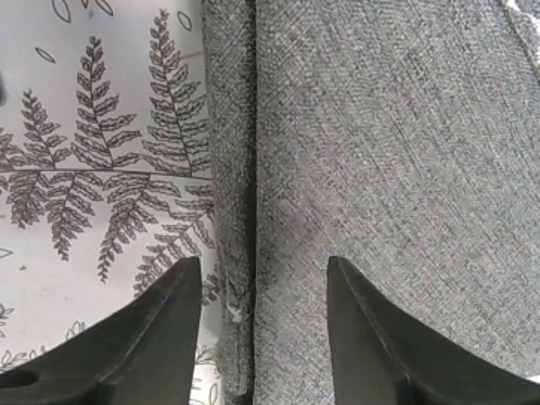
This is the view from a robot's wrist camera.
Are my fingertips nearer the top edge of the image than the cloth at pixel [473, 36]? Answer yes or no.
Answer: no
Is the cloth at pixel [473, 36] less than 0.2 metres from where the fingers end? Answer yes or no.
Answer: yes
